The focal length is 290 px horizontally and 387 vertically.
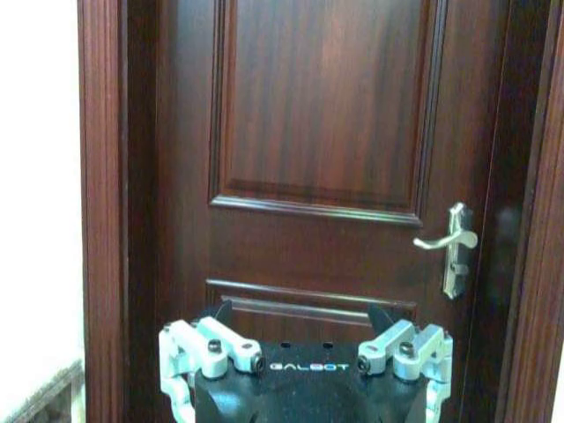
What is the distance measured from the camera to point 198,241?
22.72 inches

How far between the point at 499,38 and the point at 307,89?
13.71 inches

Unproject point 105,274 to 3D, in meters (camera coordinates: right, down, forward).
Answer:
(-0.298, 0.075, 0.481)

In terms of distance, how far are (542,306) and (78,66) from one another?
784 mm

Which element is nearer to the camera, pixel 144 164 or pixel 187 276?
pixel 144 164

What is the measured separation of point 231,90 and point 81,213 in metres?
0.31

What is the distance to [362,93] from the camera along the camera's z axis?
1.782 ft

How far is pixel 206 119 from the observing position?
560 mm

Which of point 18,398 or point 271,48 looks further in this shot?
point 271,48

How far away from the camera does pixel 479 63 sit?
1.711 ft

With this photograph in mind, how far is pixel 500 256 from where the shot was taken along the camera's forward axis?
491mm

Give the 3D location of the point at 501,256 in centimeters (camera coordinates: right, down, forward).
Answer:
(37.2, 5.2, 48.7)

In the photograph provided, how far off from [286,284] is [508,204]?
1.315ft

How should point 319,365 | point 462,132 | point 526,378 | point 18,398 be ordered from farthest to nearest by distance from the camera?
point 462,132 > point 526,378 > point 18,398 > point 319,365

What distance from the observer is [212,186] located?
1.869 ft

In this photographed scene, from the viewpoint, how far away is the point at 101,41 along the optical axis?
458 millimetres

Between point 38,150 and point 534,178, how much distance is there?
812mm

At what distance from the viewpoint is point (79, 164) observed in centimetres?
49.5

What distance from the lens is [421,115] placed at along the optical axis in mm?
538

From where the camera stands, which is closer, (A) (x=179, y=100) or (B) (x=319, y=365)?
(B) (x=319, y=365)

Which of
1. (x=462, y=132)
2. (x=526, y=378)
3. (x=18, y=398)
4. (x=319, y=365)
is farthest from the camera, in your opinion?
(x=462, y=132)

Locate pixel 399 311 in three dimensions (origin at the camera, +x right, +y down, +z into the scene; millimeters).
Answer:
(229, 143, 568)

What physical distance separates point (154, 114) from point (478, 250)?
643mm
